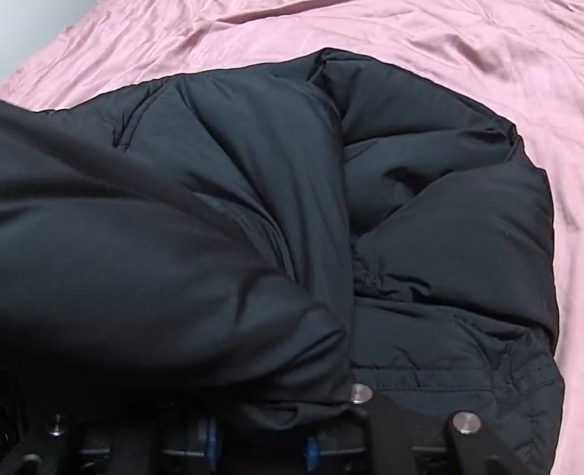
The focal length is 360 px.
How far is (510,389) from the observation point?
0.364 feet

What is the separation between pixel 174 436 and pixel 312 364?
37 millimetres

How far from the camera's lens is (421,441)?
2.63 inches

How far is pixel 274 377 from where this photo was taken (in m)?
0.08

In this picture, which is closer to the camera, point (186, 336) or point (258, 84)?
point (186, 336)

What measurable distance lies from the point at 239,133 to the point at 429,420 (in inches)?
5.19

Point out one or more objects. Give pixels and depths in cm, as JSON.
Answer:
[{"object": "bedsheet", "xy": [531, 11], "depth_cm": 29.9}]

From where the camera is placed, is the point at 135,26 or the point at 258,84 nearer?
the point at 258,84

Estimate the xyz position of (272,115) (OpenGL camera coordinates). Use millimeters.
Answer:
(-8, 54, -155)

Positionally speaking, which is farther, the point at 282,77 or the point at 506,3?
the point at 506,3

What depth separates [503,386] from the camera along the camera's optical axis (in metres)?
0.11

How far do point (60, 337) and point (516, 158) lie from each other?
0.21 m

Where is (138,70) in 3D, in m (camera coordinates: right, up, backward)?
(-0.200, 0.223, -0.411)

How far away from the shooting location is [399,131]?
0.18 meters

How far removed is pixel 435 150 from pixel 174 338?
150 millimetres

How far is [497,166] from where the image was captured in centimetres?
15.8

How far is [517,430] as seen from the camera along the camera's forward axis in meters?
0.10

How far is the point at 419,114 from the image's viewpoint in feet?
0.57
